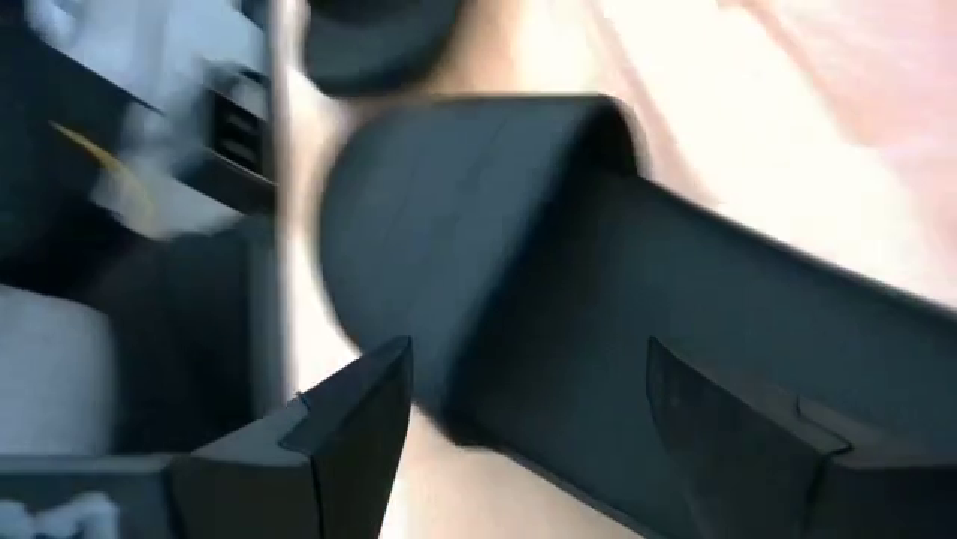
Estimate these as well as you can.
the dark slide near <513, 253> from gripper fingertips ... 30 millimetres
